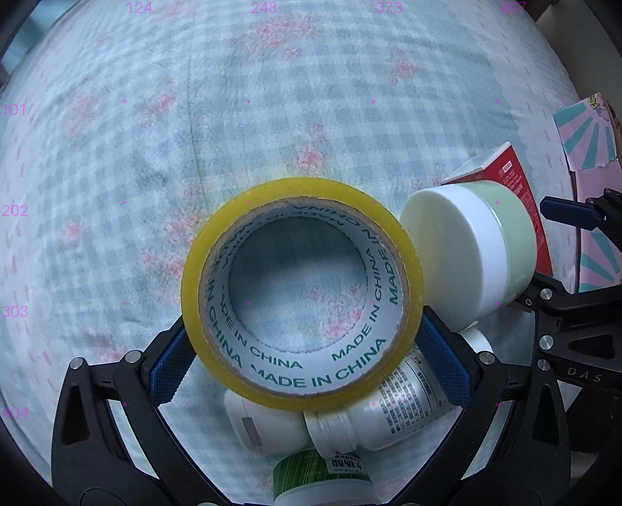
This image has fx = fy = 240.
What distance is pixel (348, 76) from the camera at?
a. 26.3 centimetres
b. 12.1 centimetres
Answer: b
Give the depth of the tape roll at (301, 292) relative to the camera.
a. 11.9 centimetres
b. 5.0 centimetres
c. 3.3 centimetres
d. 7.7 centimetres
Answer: a
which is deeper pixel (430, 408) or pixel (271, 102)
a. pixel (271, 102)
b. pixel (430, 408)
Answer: a
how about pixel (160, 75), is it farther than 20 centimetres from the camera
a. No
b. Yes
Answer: a
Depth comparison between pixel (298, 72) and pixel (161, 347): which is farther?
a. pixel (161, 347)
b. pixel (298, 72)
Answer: b
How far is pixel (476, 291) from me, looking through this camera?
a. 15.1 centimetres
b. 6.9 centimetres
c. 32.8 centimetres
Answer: b
